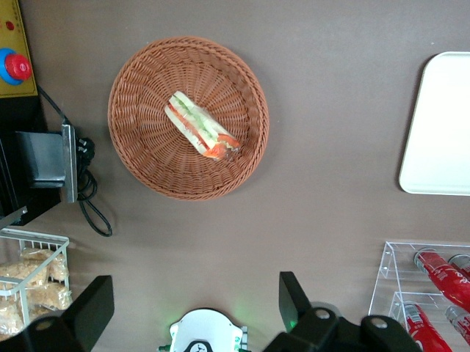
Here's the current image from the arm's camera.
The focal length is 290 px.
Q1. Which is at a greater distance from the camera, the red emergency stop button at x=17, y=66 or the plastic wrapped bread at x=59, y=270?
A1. plastic wrapped bread

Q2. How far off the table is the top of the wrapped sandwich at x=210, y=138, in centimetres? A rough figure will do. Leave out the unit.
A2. 13

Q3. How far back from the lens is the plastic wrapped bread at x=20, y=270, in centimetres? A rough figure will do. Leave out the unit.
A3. 61

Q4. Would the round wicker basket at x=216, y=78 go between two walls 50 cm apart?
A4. yes

